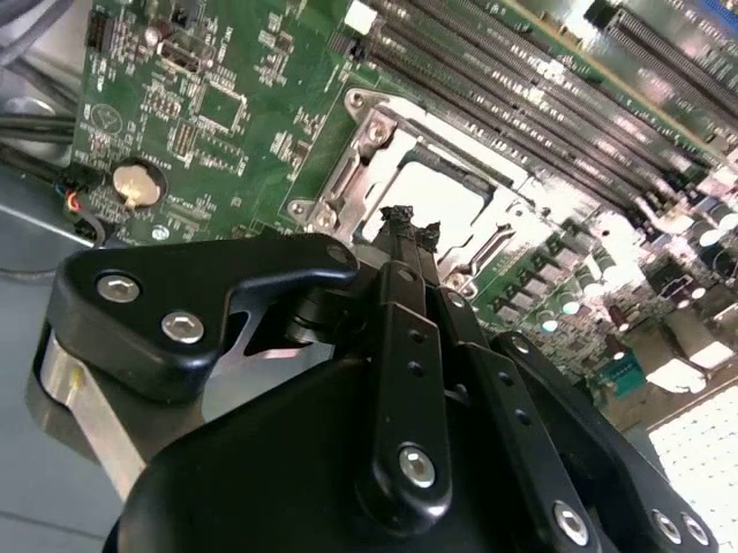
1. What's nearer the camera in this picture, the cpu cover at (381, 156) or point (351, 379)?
point (351, 379)
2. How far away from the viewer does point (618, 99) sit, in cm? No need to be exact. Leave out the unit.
17
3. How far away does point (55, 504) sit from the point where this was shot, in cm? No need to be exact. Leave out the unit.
14
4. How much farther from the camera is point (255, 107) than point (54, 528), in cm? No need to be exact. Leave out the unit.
4
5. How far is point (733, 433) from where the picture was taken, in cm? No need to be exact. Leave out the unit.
20
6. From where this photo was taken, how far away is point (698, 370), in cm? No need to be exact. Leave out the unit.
22
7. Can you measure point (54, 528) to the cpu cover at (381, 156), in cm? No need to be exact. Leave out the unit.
17
